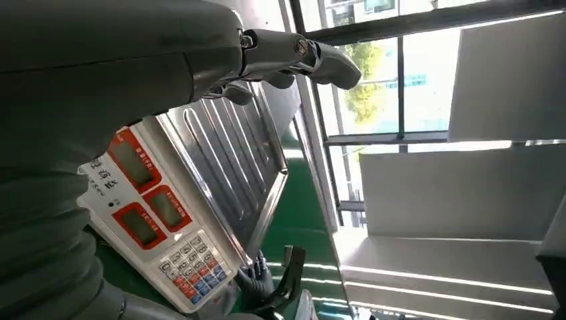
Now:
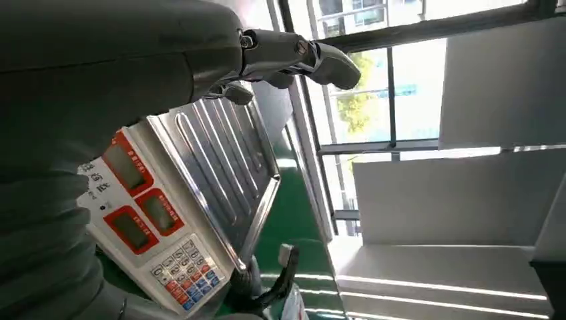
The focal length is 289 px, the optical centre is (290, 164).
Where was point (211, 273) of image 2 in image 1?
[218, 267]
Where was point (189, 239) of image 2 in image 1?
[196, 235]
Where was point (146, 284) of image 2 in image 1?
[154, 278]
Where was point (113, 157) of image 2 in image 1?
[120, 154]
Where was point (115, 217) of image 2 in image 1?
[123, 213]
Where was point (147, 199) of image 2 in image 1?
[155, 195]
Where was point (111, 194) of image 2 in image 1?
[119, 191]
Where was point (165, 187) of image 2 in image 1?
[173, 184]
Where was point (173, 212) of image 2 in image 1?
[181, 208]
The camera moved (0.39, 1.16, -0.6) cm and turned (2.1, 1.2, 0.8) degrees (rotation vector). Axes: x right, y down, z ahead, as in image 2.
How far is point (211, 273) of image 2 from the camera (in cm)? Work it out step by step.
Match in image 1: (218, 267)
Lens distortion: small
Without the rotation = (218, 267) rotated by (-2.1, -1.2, -0.8) degrees = (212, 281)
Shift in y = 281 - 273 = 8 px, too small to triangulate
Depth by eye ~ 47.2 cm
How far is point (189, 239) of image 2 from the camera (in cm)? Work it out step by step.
Match in image 1: (196, 235)
Lens distortion: small
Without the rotation = (196, 235) rotated by (-2.1, -1.2, -0.8) degrees = (189, 248)
Shift in y = 248 - 239 = 9 px, too small to triangulate
Depth by eye ~ 42.4 cm
